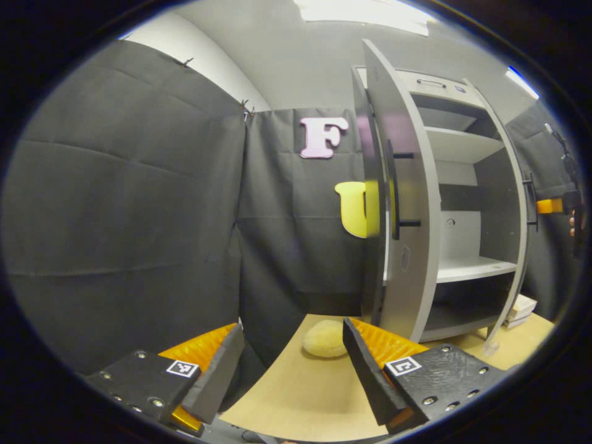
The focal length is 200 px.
Point (289, 276) and point (386, 195): which one is nearer to the camera? Answer in a sentence. -> It's point (386, 195).
Taking 400cm as the threshold, is point (330, 92) beyond it from the camera? -> Nope
What's farther from the viewpoint: point (311, 205) or point (184, 283)? Answer in a sentence. -> Point (311, 205) lies farther out.
